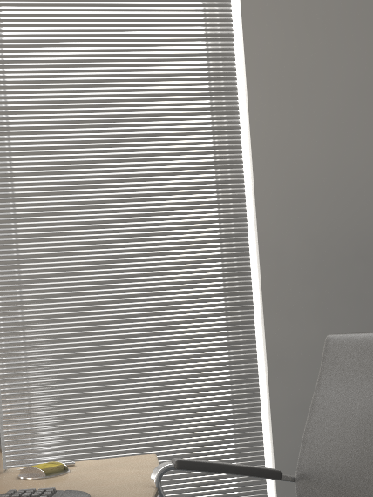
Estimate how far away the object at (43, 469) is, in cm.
202.8
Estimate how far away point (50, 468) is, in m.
2.10
